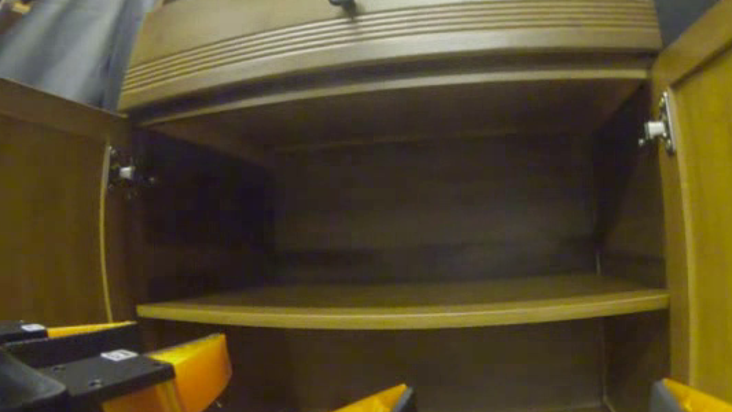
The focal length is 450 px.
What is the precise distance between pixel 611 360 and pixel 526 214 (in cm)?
30.2

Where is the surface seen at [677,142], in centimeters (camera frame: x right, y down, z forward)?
(23.4, -5.9, 27.2)

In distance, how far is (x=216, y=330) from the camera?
57.4 cm

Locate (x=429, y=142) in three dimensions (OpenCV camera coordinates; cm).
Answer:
(9.9, -11.6, 69.5)

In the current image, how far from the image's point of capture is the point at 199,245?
0.569 meters

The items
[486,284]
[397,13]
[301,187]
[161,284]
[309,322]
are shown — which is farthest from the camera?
[301,187]

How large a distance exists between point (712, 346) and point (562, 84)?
0.918 ft

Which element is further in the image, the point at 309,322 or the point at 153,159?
the point at 153,159

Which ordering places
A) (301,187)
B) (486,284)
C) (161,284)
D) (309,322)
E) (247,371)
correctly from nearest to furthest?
1. (309,322)
2. (161,284)
3. (486,284)
4. (247,371)
5. (301,187)

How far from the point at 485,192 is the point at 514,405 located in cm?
42.6

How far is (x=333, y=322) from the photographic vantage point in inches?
15.92

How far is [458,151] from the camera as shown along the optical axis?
0.696 m

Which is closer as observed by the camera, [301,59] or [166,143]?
[301,59]

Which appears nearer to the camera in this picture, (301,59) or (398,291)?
(301,59)

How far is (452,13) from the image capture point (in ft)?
1.131

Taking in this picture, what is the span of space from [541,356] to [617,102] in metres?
0.498

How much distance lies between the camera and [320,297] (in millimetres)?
534

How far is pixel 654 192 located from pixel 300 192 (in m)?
0.571

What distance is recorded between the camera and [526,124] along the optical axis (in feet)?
1.744

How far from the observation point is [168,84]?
415 millimetres

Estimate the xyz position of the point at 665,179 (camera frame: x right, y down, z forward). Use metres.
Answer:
(0.244, -0.027, 0.302)

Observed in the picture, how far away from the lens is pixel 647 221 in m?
0.359

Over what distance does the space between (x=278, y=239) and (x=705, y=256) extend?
660 mm
